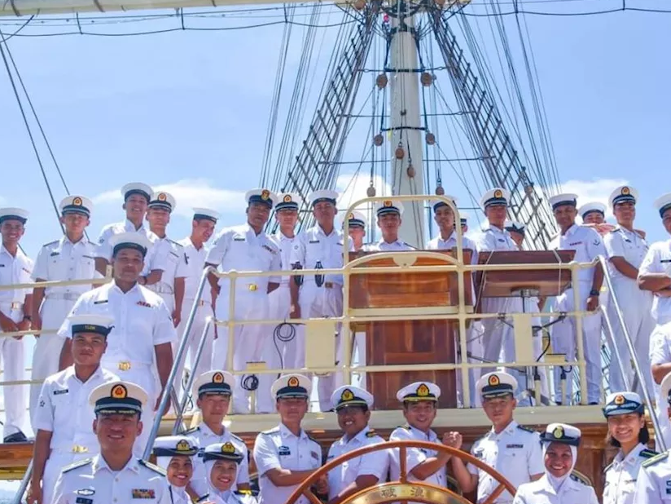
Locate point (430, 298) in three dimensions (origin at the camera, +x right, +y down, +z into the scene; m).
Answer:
(0.65, 0.32, 6.16)

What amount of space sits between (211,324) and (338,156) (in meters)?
11.5

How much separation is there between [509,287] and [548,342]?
0.53 metres

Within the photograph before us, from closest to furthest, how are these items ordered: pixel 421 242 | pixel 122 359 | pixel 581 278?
1. pixel 122 359
2. pixel 581 278
3. pixel 421 242

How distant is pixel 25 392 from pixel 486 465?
447 cm

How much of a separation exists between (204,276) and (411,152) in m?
8.46

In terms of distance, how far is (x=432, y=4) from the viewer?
16.2m

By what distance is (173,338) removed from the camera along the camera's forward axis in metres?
5.78

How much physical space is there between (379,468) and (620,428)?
4.41 ft

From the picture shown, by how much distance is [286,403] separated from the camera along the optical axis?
5482mm

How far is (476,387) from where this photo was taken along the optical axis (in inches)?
224

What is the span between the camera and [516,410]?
568 centimetres

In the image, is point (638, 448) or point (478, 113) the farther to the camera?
point (478, 113)

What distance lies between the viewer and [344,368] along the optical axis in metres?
5.61

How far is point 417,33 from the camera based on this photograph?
16471 millimetres

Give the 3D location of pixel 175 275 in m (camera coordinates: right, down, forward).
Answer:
(-1.31, 0.19, 7.57)

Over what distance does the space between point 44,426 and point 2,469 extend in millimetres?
2587

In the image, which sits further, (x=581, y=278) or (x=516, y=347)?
(x=581, y=278)

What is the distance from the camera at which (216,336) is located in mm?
7336

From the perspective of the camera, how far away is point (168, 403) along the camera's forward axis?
5397mm

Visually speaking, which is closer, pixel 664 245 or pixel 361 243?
pixel 664 245

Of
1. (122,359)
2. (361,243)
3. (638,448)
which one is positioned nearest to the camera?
(638,448)

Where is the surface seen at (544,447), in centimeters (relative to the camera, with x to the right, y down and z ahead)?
(113, 106, 480)
